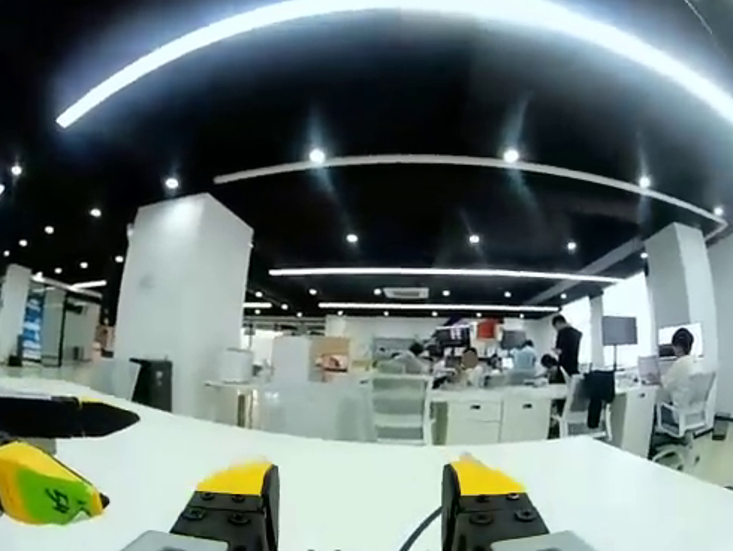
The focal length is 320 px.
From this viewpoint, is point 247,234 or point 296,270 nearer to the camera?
point 247,234

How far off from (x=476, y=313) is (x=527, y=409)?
3.603m

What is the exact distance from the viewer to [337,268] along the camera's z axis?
5028 millimetres

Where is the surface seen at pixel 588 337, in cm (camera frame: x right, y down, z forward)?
(449.2, 110.8, 515.4)

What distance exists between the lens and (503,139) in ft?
8.079

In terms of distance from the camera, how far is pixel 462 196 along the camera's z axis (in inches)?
137.08

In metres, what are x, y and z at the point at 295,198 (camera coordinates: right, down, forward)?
(-0.847, -0.943, 3.691)

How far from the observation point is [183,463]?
1.661 feet

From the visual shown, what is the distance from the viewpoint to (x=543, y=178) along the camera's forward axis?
294.1 cm

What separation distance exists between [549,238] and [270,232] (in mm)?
4124

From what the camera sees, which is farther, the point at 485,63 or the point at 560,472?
the point at 485,63

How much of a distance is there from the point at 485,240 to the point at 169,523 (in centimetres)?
468.9

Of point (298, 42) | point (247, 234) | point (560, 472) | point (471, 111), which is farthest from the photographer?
point (247, 234)

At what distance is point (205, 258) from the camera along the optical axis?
8.913ft

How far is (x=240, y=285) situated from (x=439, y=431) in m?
2.549

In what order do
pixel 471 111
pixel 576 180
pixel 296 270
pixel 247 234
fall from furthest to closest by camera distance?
pixel 296 270
pixel 247 234
pixel 576 180
pixel 471 111

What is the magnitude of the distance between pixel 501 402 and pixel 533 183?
2.353 metres

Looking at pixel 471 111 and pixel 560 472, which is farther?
pixel 471 111

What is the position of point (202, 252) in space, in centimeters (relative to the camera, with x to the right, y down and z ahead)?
(-151.8, -24.8, 267.3)

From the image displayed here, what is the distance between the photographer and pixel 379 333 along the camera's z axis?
5.154m

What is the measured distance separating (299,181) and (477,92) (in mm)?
2118

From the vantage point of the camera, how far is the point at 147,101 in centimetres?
188.1

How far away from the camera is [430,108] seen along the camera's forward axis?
225.4cm
